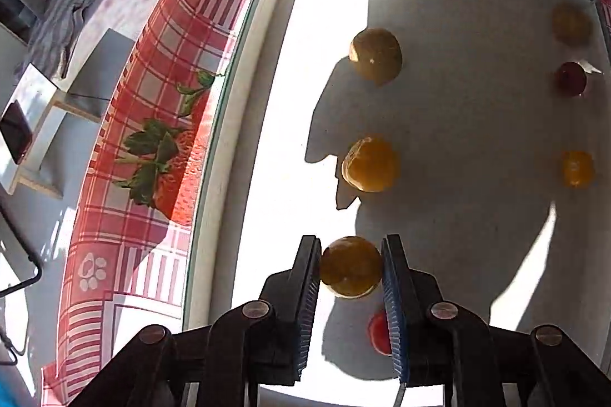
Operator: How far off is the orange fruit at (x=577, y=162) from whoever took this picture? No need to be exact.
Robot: around 16cm
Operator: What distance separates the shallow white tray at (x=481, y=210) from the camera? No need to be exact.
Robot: around 16cm
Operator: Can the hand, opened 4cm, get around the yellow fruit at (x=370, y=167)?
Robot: yes
